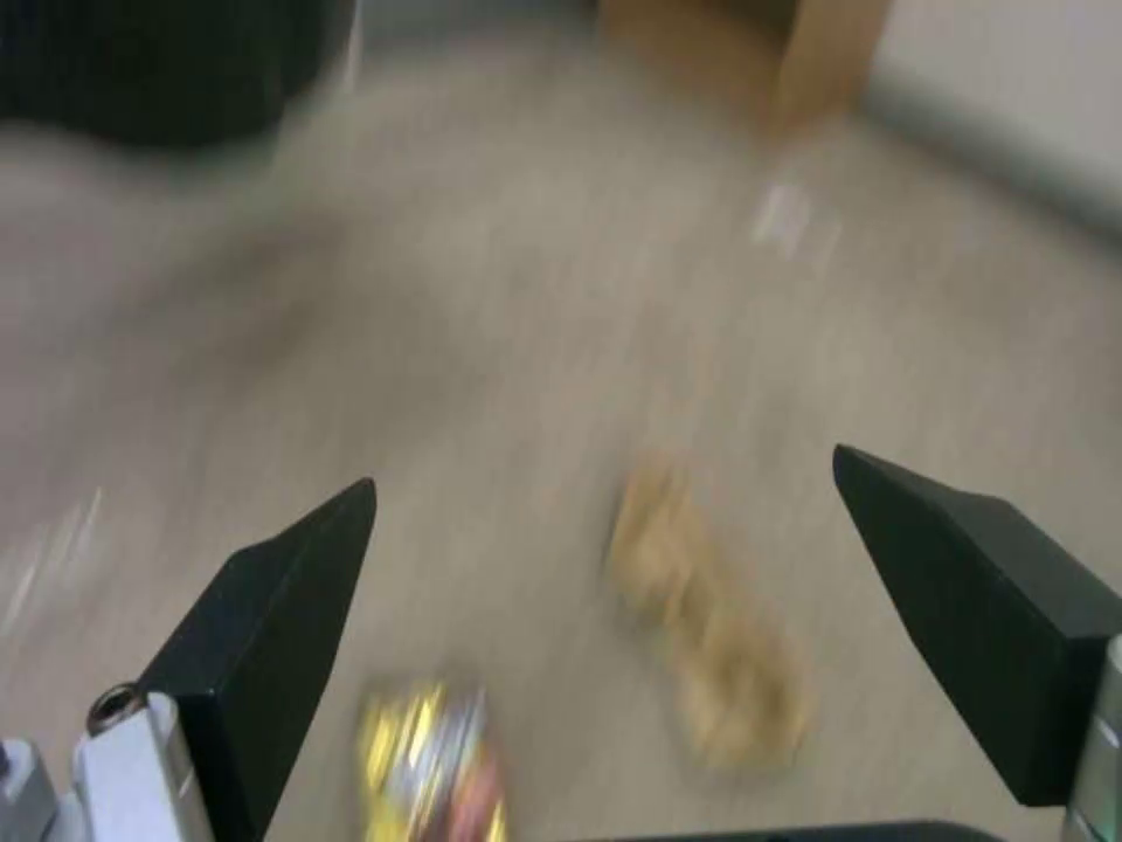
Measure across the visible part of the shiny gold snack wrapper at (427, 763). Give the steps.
Physical span ≈ 7.7 cm
Edge pixels: (357, 769), (496, 758)
Span in pixels = sqrt((496 - 357)^2 + (769 - 758)^2) = 139 px
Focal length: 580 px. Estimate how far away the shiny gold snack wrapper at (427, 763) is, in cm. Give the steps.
Depth = focal length * physical span / span in pixels = 580 * 7.7 / 139 = 32.1 cm
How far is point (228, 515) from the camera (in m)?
0.399
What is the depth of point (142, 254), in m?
0.535
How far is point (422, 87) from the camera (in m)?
0.795
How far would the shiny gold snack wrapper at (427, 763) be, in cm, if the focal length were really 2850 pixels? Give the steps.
Depth = focal length * physical span / span in pixels = 2850 * 7.7 / 139 = 157.9 cm
